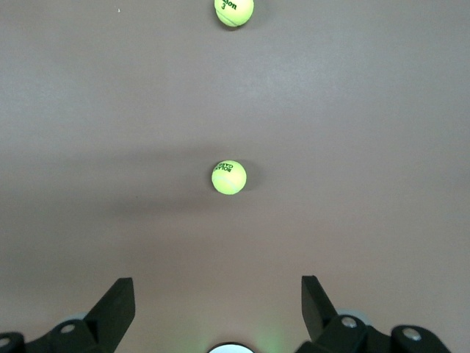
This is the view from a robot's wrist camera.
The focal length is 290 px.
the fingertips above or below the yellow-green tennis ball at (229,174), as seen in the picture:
below
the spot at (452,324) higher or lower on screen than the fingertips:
lower
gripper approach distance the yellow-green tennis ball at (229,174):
15.0 in
